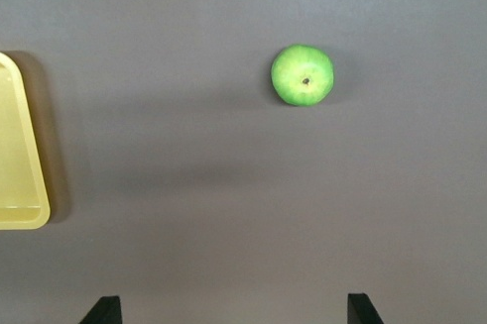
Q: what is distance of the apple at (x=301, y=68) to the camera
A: Maybe 452 mm.
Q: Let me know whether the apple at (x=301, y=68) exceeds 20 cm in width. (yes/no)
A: no
